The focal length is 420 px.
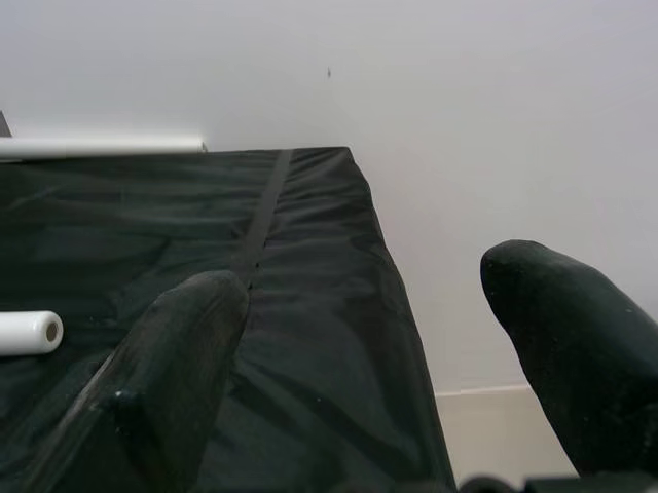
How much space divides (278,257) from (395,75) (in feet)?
1.444

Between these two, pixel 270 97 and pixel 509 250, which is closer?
pixel 509 250

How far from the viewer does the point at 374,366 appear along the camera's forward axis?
0.707 feet

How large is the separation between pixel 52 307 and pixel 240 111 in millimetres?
489

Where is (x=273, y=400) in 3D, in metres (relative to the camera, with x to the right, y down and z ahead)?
(-0.024, 0.073, 0.189)

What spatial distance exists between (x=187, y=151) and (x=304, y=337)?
1.790ft

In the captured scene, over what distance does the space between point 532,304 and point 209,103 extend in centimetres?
66.6

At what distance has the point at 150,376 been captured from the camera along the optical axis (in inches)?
2.41

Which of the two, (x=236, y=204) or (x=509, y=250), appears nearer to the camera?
(x=509, y=250)

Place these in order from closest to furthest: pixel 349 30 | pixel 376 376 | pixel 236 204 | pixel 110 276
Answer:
1. pixel 376 376
2. pixel 110 276
3. pixel 236 204
4. pixel 349 30

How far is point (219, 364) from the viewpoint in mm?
81

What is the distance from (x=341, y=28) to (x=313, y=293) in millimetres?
487

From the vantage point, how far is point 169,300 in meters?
0.078

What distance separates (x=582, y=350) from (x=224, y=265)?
0.887ft

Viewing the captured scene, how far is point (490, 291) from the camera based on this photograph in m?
0.099

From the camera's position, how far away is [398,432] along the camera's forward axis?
178 mm

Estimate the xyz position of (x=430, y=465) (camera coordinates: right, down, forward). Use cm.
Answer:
(4.1, 9.1, 16.5)

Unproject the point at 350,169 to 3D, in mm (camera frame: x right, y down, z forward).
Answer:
(32, -99, 588)

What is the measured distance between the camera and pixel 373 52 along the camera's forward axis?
629 millimetres

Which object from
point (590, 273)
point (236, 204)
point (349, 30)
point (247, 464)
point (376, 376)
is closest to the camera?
point (590, 273)

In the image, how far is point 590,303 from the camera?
7.0 centimetres

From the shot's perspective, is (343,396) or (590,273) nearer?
(590,273)

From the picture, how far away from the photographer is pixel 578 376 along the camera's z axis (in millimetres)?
67
